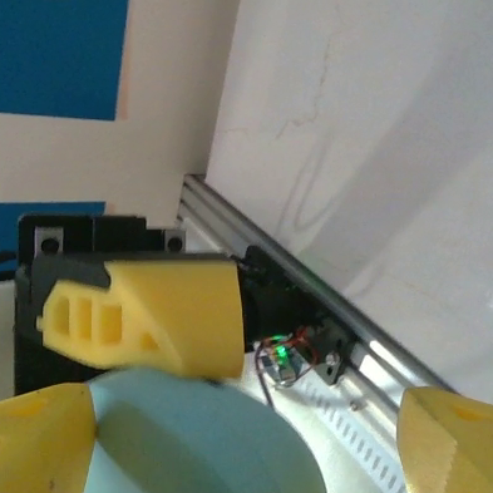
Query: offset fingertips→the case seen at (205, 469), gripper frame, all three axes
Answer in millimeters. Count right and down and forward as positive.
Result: -7, +1, -13
